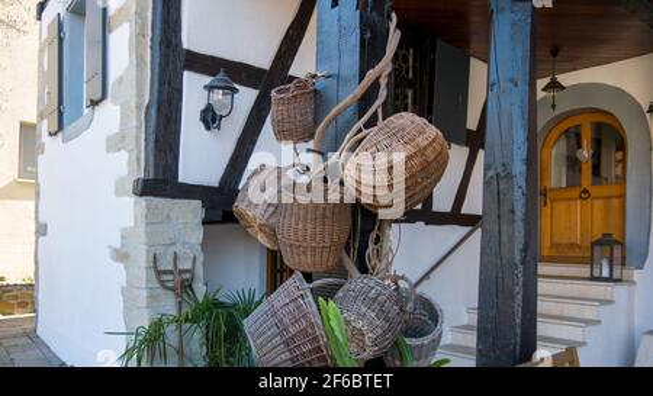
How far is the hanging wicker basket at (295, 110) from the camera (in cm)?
186.7
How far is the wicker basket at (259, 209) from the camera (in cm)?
173.9
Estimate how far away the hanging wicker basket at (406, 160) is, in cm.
143.3
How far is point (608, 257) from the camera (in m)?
4.57
